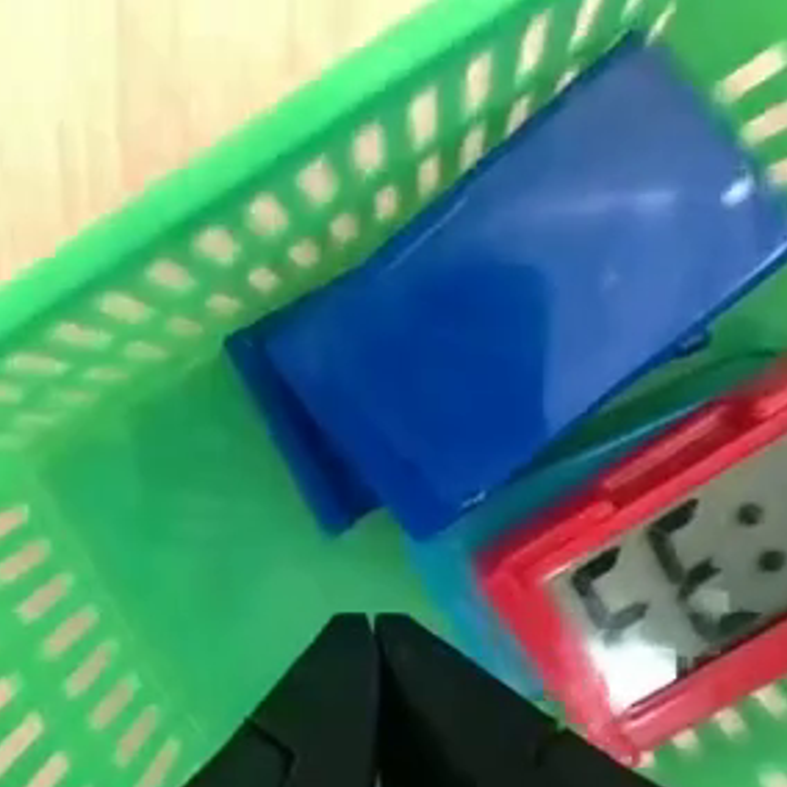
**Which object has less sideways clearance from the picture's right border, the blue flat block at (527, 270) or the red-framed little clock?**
the red-framed little clock

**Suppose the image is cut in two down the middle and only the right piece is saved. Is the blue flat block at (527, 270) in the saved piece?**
yes

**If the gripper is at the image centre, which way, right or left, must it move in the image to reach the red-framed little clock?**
right

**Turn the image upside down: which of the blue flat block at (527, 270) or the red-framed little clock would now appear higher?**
the red-framed little clock

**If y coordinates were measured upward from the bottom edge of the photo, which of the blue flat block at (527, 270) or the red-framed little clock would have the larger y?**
the blue flat block

